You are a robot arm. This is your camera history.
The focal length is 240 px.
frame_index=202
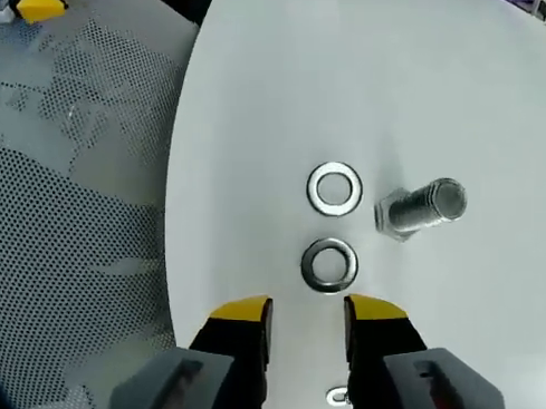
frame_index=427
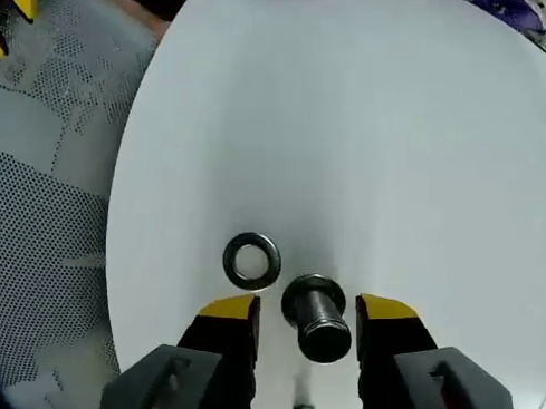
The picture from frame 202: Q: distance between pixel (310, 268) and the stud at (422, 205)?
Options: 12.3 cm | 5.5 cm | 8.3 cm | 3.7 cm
8.3 cm
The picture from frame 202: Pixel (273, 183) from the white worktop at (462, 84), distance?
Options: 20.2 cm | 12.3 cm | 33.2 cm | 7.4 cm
20.2 cm
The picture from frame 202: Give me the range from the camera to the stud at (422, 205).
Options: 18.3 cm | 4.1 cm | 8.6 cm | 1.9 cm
8.6 cm
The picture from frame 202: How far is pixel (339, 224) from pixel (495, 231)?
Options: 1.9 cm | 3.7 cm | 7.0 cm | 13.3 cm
13.3 cm
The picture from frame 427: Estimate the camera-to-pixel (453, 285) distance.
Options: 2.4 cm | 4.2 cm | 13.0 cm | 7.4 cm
13.0 cm
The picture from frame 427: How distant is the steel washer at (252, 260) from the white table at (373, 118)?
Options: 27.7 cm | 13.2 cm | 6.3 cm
13.2 cm
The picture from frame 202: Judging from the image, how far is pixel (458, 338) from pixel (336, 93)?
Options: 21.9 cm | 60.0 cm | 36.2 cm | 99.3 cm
21.9 cm
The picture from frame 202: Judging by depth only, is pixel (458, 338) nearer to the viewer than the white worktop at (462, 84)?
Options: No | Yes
Yes
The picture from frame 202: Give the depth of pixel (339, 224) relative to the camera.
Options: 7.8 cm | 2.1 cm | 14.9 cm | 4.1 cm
14.9 cm
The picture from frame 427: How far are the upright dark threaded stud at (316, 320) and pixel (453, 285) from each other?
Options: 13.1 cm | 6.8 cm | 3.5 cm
13.1 cm
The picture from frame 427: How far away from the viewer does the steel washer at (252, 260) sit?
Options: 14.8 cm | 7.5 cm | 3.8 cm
14.8 cm
